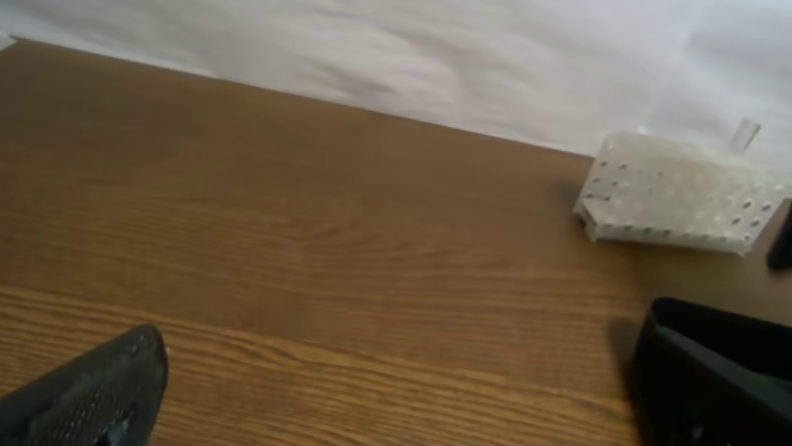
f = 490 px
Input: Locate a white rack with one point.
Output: 678,192
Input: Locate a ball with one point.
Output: I don't see any ball in this image.
